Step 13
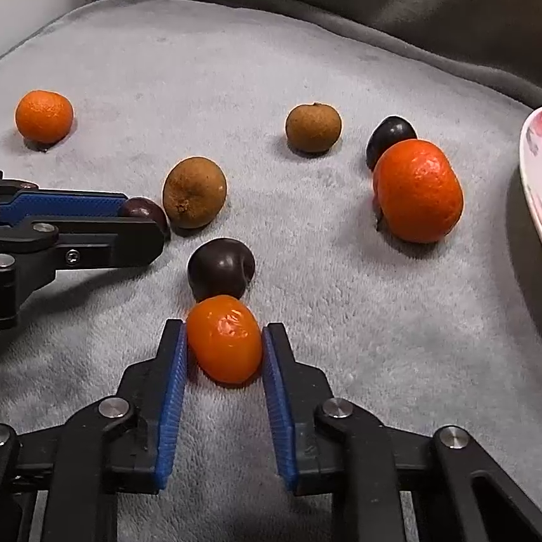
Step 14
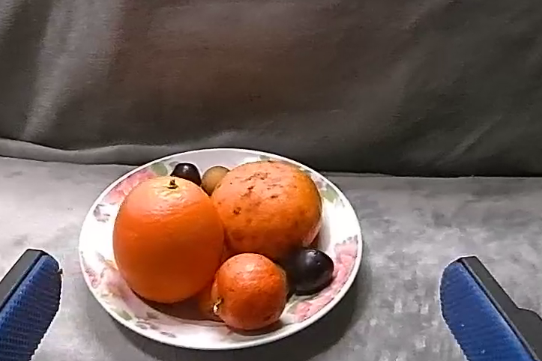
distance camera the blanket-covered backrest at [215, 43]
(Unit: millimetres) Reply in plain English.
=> Around 342 mm.
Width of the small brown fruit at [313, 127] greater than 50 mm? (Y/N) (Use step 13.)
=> N
